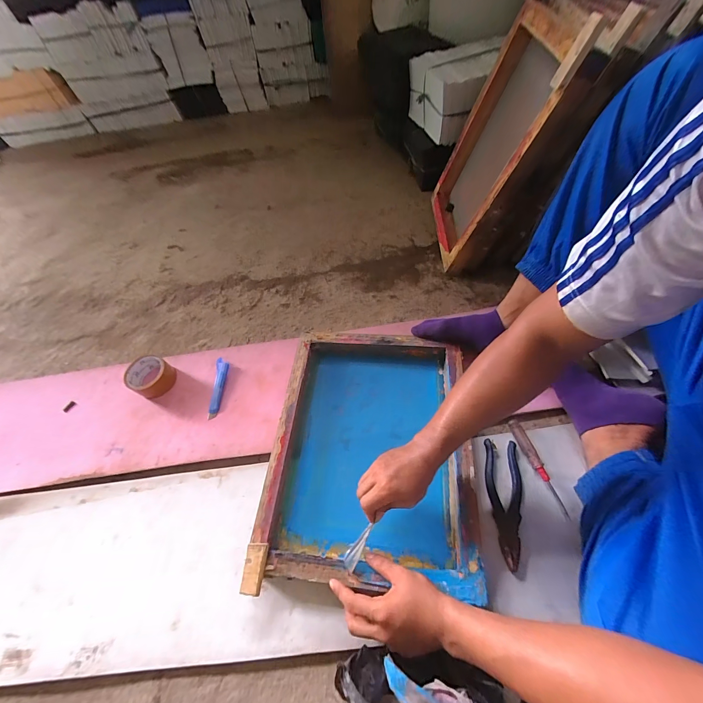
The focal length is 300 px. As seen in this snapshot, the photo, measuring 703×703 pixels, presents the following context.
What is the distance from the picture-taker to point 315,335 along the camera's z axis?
690 millimetres

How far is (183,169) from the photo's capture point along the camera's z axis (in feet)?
4.086

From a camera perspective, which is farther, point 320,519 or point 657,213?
point 320,519

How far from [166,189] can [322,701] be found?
1559 millimetres

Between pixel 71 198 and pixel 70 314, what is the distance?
694mm

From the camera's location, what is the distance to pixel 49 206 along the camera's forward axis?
1.174m

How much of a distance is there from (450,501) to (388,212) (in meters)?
0.847

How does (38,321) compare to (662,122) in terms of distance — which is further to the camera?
(38,321)

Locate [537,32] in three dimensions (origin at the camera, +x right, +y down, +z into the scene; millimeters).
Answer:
(343, -587, 559)

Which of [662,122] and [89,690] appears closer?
[662,122]

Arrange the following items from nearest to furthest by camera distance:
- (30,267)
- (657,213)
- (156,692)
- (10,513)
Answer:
(657,213) < (156,692) < (10,513) < (30,267)

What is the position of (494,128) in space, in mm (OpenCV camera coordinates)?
(347, -542, 737)

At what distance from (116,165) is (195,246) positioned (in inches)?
32.12

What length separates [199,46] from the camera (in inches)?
53.60

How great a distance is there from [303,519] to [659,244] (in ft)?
1.901

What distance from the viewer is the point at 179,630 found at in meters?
0.457

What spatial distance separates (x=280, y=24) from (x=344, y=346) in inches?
67.41

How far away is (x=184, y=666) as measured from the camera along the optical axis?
437 millimetres

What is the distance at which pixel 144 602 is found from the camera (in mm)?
480

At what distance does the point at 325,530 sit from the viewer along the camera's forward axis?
1.695 feet

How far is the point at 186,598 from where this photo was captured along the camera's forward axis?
0.479m

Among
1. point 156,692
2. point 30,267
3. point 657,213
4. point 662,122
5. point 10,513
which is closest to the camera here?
point 657,213

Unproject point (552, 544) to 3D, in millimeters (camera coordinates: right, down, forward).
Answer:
(313, 301, 472)
